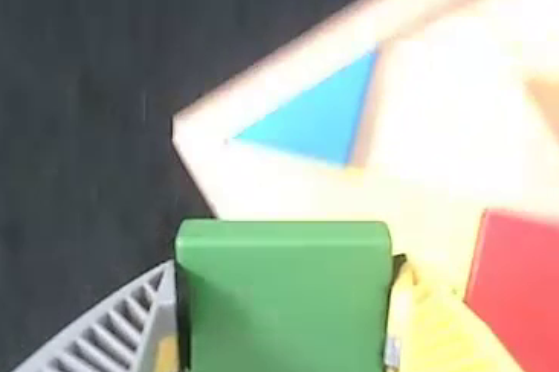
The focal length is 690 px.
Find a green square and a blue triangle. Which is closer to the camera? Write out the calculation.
Green square: at (289, 298), depth ~ 12.0 cm
Blue triangle: at (316, 122), depth ~ 18.6 cm
Compare the depths: 12.0 < 18.6
Closer to the camera: green square
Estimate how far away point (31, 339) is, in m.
0.195
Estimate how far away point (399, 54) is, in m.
0.187
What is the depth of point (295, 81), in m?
0.187
